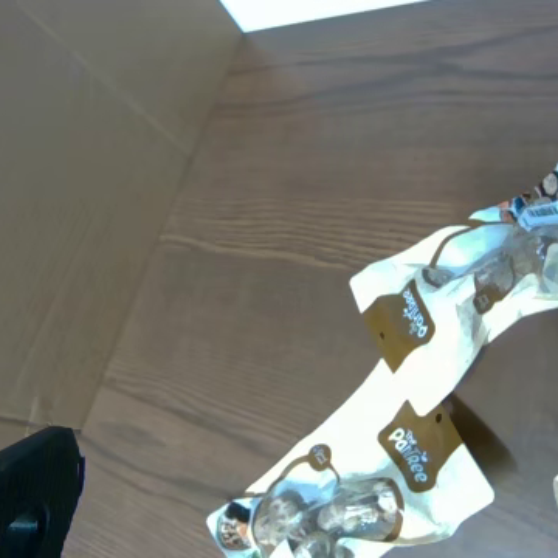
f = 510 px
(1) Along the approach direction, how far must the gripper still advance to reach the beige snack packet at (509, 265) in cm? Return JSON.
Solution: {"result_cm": 29.8}
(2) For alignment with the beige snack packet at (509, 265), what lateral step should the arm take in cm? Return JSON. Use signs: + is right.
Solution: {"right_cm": 15.3}
